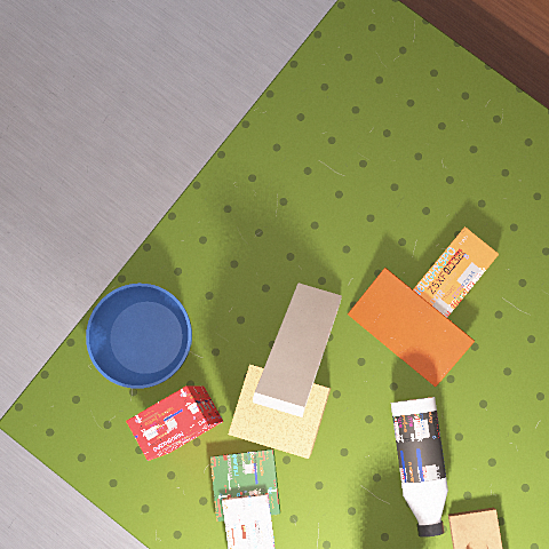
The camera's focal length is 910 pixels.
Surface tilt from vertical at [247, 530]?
77°
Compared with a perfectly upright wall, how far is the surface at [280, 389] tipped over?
49°
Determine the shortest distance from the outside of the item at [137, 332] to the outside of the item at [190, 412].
2.4cm
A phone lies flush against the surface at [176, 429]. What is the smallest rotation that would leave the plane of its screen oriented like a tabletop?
0°
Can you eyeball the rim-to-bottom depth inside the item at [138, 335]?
4.0cm
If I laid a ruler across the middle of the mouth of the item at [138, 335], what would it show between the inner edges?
11.5cm
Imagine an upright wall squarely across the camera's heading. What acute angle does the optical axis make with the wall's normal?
82°
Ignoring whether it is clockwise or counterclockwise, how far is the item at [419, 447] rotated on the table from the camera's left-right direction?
83°
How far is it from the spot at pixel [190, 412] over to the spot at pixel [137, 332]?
17.1cm
